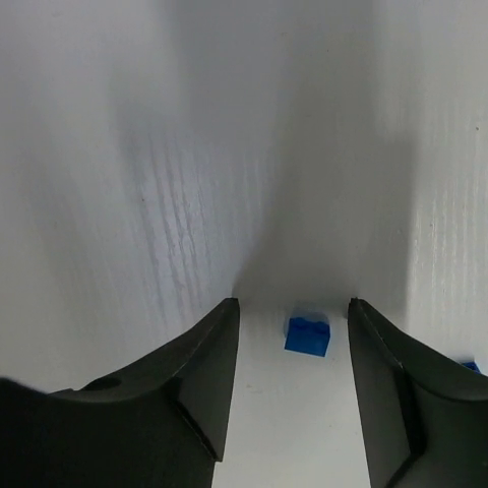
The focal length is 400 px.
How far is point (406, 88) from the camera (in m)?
0.122
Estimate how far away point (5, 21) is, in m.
0.118
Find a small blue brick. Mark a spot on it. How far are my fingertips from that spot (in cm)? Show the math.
Where the fingertips would meet: pixel (292, 307), depth ≈ 14.9 cm
Small blue brick: pixel (307, 336), depth ≈ 14.9 cm
Forward = object depth - fingertip depth = 14.9 - 14.9 = 0.0 cm
Right of the fingertips ≈ 0.5 cm
Down from the fingertips ≈ 1.1 cm
Straight-line distance = sqrt(forward^2 + right^2 + down^2) = sqrt(0.0^2 + 0.5^2 + 1.1^2) = 1.2 cm
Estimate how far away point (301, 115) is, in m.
0.126
